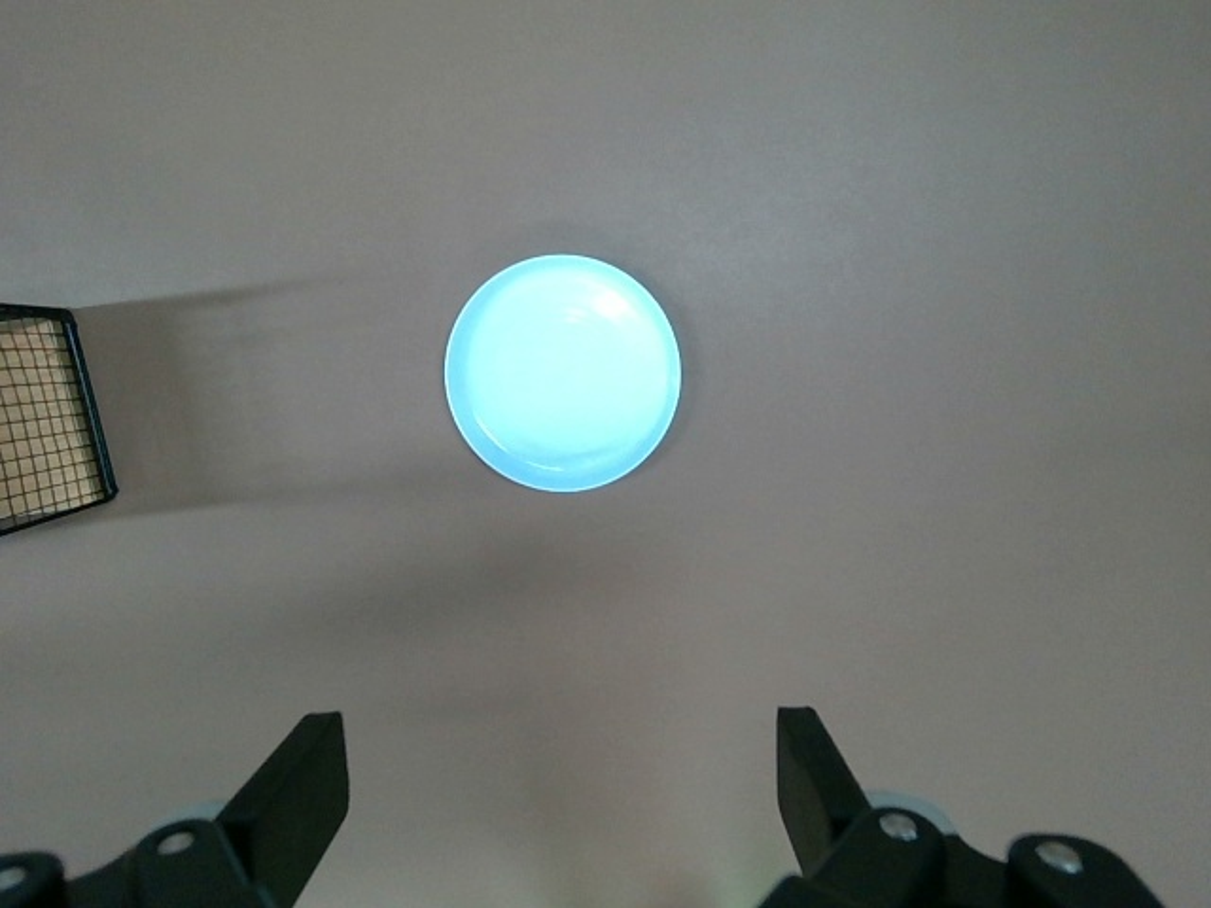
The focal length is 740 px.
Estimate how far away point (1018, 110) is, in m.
0.545
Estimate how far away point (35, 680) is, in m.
0.644
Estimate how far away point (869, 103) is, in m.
0.547
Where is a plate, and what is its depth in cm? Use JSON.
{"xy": [564, 375], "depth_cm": 59.0}
